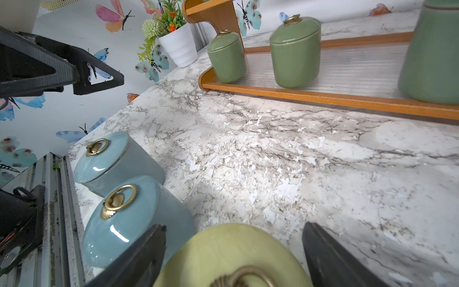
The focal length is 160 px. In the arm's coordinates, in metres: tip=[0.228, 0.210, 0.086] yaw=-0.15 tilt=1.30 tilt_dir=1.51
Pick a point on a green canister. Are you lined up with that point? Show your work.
Green canister: at (295, 38)
Going straight down, the gripper lands at: (263, 268)
Offset right in the image ~ 0.094 m
Offset up in the image ~ 0.221 m
Image right, in the arm's axes = (cos(yaw), sin(yaw)) = (cos(-0.15), sin(-0.15)) = (0.989, -0.149)
Image up, in the arm's axes = (-sin(yaw), cos(yaw)) = (0.149, 0.989)
Move = offset right * image right + offset up * image up = 0.094 * (0.989, -0.149) + 0.221 * (0.149, 0.989) = (0.126, 0.205) m
New position = tip + move = (0.228, 0.210) + (0.126, 0.205) = (0.354, 0.415) m
Length of the move = sqrt(0.126**2 + 0.205**2) = 0.241 m
Lined up (within 0.02 m)? 0.241 >= 0.02, so no
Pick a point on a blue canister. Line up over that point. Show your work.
Blue canister: at (115, 159)
Going straight down, the gripper lands at: (263, 268)
Offset right in the image ~ -0.152 m
Offset up in the image ~ 0.093 m
Image right, in the arm's axes = (cos(yaw), sin(yaw)) = (cos(-0.15), sin(-0.15)) = (0.989, -0.149)
Image up, in the arm's axes = (-sin(yaw), cos(yaw)) = (0.149, 0.989)
Move = offset right * image right + offset up * image up = -0.152 * (0.989, -0.149) + 0.093 * (0.149, 0.989) = (-0.136, 0.115) m
New position = tip + move = (0.228, 0.210) + (-0.136, 0.115) = (0.092, 0.325) m
Length of the move = sqrt((-0.136)**2 + 0.115**2) = 0.178 m
Lined up already (within 0.02 m)? 0.178 >= 0.02, so no
